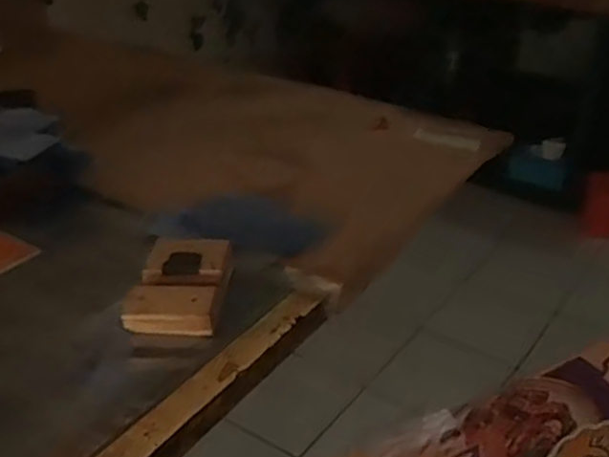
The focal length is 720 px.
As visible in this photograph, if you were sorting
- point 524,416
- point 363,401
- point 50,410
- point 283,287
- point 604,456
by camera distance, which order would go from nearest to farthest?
point 604,456 < point 524,416 < point 50,410 < point 283,287 < point 363,401

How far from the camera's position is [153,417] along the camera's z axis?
1.910 ft

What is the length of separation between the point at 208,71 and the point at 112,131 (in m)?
0.217

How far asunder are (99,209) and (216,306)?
0.249m

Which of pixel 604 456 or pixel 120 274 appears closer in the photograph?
pixel 604 456

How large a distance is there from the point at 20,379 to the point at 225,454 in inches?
45.60

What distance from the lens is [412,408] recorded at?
1.926 m

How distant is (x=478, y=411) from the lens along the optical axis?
41.4cm

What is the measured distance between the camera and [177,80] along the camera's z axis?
1283 millimetres

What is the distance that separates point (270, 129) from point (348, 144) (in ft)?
0.392

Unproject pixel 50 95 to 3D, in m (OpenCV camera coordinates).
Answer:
(-0.418, -0.217, 1.234)

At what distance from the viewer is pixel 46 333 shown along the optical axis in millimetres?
693

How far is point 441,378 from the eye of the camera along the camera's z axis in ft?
6.643

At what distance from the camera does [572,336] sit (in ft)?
5.965

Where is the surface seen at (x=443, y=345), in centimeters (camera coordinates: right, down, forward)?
(40.9, 34.6, 208.0)

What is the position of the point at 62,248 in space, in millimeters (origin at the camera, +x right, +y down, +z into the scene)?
(-263, 23, 801)

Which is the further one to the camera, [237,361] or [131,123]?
[131,123]

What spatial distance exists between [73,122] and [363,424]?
3.652ft

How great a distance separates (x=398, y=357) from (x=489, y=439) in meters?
1.638

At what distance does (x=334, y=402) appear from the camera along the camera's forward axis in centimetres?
187.8

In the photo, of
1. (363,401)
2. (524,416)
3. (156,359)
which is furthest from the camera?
(363,401)

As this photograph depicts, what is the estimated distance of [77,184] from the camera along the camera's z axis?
87.6 cm

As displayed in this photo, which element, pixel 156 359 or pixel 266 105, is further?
pixel 266 105
